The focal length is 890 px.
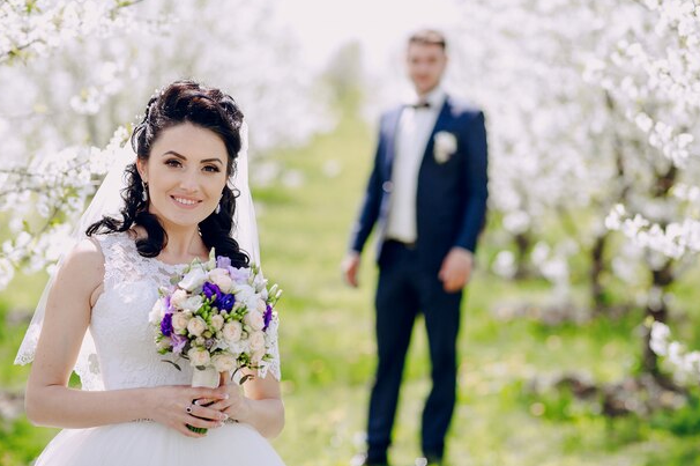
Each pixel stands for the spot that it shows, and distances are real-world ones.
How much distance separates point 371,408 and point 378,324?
21.3 inches

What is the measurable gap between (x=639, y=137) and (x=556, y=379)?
225 centimetres

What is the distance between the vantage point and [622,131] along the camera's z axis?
7.77 meters

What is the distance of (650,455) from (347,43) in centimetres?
6749

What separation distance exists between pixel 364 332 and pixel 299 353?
1209 millimetres

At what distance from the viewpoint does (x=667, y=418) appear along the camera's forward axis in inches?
251

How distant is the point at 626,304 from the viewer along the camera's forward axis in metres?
9.76

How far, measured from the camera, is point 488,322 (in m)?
9.68

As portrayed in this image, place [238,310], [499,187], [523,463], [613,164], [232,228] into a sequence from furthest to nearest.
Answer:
[499,187]
[613,164]
[523,463]
[232,228]
[238,310]

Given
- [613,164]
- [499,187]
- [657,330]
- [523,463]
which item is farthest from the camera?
[499,187]

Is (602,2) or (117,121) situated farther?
(117,121)

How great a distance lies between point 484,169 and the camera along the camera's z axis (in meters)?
5.41

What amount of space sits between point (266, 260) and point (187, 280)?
11.1m

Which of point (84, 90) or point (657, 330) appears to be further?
point (657, 330)

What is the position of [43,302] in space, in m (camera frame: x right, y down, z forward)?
(-1.08, 0.24, 3.15)

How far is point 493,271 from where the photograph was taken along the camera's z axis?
12833 millimetres

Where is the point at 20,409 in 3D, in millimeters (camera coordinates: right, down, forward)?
(-2284, 1224, 6181)

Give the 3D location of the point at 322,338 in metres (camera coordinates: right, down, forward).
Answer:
(-0.28, 1.07, 9.06)

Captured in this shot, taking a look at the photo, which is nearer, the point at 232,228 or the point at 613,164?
the point at 232,228

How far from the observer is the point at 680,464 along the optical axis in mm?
5722

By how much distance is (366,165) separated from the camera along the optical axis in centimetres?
3225

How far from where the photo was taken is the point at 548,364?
26.8 feet

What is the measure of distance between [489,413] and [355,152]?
32.4 metres
